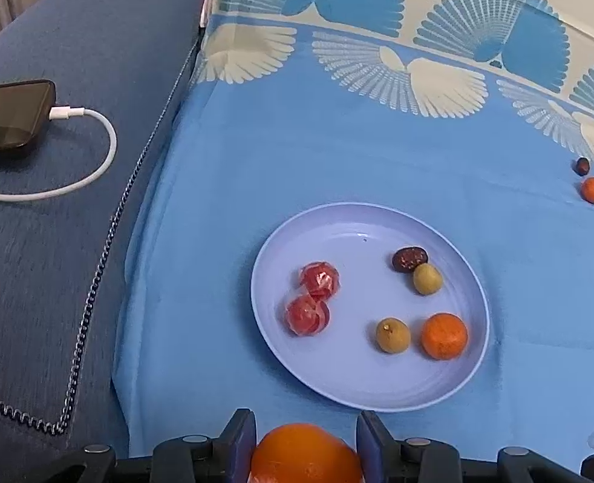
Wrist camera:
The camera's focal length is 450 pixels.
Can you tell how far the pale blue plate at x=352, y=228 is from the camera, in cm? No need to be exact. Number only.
41
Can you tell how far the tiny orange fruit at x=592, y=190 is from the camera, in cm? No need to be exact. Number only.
50
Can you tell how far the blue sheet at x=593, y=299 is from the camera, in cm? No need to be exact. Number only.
40
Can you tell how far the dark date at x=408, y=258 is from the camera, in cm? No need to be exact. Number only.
38
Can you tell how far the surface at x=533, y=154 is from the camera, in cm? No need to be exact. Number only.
55
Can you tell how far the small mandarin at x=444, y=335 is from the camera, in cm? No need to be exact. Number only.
33
